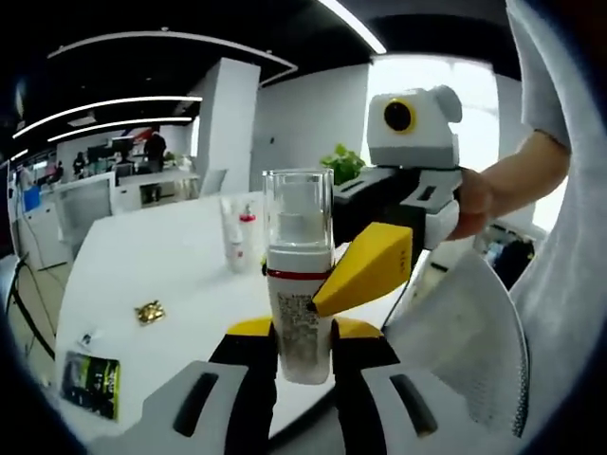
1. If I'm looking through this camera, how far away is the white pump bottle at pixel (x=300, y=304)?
8 cm
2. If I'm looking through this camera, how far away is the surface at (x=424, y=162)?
13 cm
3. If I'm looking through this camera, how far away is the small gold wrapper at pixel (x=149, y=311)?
28 cm
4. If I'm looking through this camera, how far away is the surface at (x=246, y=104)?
256 cm
